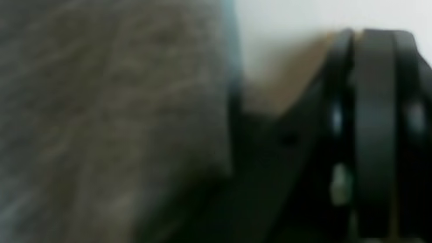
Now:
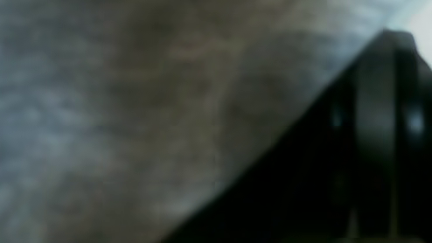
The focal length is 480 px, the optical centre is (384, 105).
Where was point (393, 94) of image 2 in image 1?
on the gripper
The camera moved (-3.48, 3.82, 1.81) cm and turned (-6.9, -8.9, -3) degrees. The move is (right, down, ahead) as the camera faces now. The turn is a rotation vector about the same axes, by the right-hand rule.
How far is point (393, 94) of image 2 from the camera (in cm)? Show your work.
Same point in image 1: it moves with the camera, so can't triangulate
Depth by eye ≈ 9.2 cm
